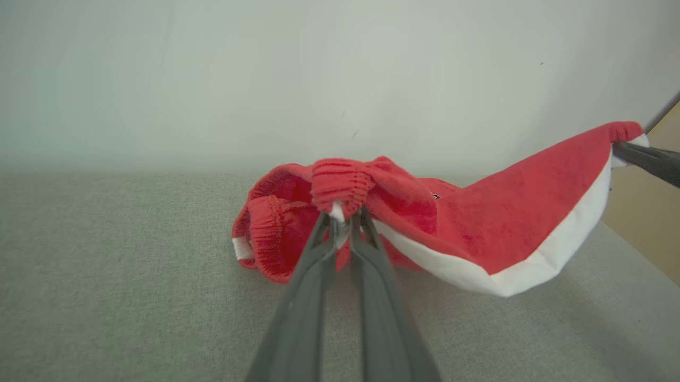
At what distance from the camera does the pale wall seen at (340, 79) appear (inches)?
Depth: 14.8 inches.

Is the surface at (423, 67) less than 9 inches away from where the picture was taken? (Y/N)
N.

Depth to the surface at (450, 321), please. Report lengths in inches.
Roughly 8.1 inches.

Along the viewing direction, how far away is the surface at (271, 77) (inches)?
13.3 inches from the camera.

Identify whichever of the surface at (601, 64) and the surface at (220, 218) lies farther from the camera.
Probably the surface at (601, 64).

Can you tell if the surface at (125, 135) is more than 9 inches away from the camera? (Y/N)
Y.

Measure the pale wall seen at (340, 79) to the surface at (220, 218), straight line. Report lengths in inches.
approx 10.2 inches

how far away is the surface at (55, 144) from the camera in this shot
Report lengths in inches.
It's roughly 11.4 inches from the lens.

